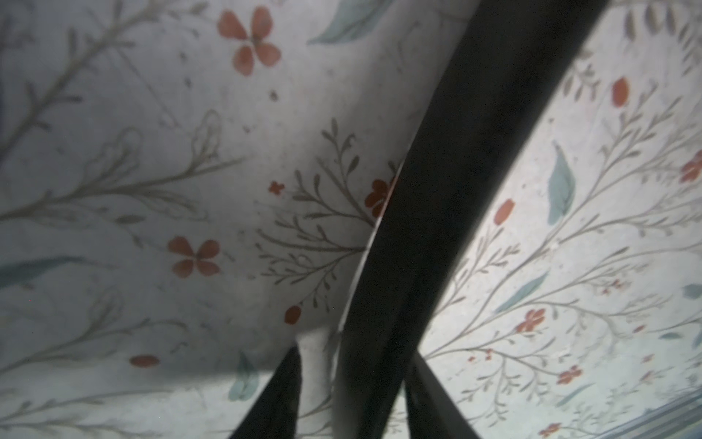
<question>Tell me the distance from the viewpoint to pixel (269, 296).
A) 14.5 cm
B) 8.2 cm</question>
<answer>B) 8.2 cm</answer>
<question>For pixel (525, 185) and pixel (78, 228), whose distance to the camera is larger?
A) pixel (78, 228)
B) pixel (525, 185)</question>
<answer>B) pixel (525, 185)</answer>
<question>Where along the depth axis is pixel (96, 264), counting from the camera?
A) 3.3 cm
B) 13.0 cm
C) 6.5 cm</question>
<answer>C) 6.5 cm</answer>
<question>What's the depth to pixel (261, 164)?
A) 6.5 cm
B) 10.1 cm
C) 15.9 cm</question>
<answer>A) 6.5 cm</answer>
<question>Give the depth of pixel (243, 63) relative to the camera.
A) 25.3 cm
B) 2.6 cm
C) 5.5 cm
D) 11.8 cm</question>
<answer>C) 5.5 cm</answer>
<question>What's the camera depth reading for pixel (139, 249)?
A) 4.7 cm
B) 6.6 cm</question>
<answer>B) 6.6 cm</answer>
